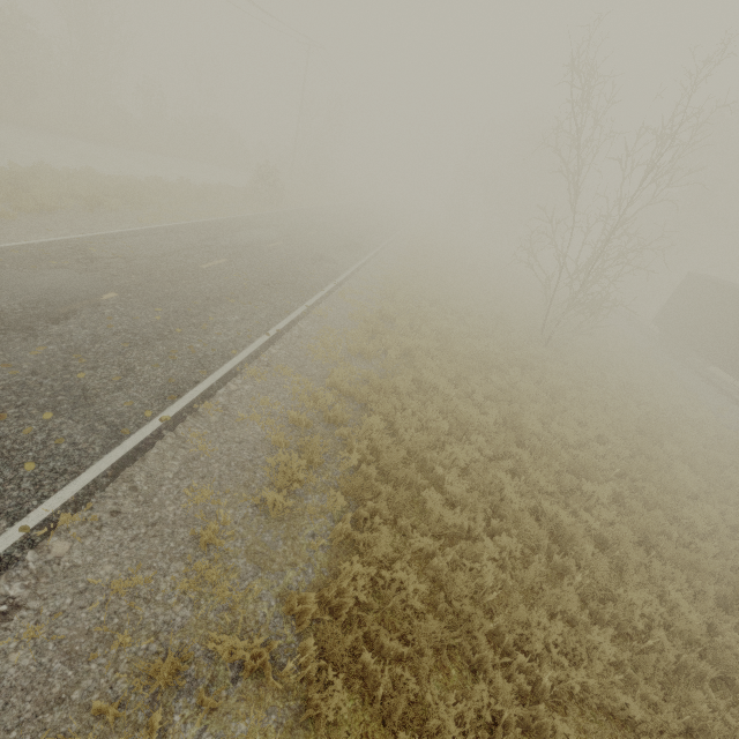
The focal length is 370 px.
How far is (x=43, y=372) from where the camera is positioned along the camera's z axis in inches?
252

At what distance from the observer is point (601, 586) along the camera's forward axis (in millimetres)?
6211

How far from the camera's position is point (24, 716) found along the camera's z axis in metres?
3.31

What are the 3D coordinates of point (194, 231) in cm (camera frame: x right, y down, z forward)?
(-735, -580, 1552)

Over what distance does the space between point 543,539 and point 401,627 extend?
3.46 metres

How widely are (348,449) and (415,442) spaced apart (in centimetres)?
176

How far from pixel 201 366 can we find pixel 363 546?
5069 mm

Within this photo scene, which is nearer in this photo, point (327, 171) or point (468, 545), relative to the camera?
point (468, 545)

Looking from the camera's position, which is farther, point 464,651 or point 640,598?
point 640,598

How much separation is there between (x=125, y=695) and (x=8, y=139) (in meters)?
29.4

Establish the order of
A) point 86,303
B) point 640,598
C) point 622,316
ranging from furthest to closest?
point 622,316
point 86,303
point 640,598

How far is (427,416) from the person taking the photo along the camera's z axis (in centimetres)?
929

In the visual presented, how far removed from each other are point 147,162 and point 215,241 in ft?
62.6

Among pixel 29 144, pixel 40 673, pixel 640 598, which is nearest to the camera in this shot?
pixel 40 673

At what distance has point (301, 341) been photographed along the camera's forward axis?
1070 cm

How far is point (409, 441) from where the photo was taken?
8.15 metres

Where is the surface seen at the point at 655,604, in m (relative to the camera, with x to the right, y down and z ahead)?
(5.16, 4.25, 6.68)

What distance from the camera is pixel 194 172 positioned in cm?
3020

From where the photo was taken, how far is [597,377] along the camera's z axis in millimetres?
15938

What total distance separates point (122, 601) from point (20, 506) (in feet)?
5.95

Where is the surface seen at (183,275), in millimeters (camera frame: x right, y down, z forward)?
(-5753, -2903, 11398)

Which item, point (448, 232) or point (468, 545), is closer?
point (468, 545)
